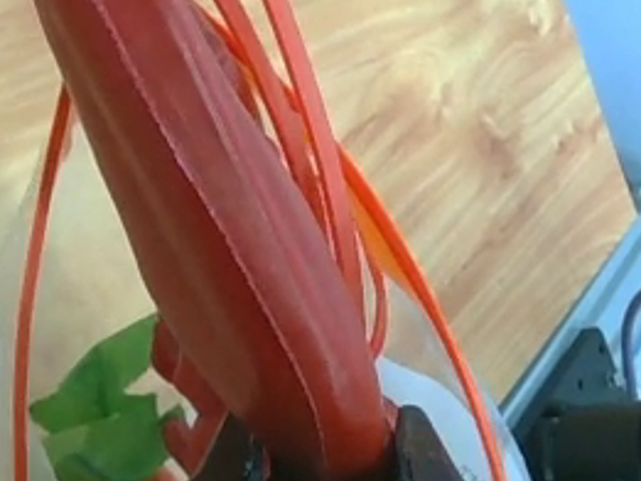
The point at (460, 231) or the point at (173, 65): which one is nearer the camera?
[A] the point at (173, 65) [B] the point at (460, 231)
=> [A]
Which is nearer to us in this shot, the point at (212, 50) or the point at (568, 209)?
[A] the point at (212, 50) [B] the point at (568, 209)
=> [A]
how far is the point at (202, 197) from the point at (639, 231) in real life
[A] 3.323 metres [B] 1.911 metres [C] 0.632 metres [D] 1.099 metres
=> [C]
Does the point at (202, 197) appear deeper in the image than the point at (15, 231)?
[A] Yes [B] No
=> [B]
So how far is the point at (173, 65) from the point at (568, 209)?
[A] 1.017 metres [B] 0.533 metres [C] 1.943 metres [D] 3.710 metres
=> [B]
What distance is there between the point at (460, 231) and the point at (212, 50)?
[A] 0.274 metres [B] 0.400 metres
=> [B]
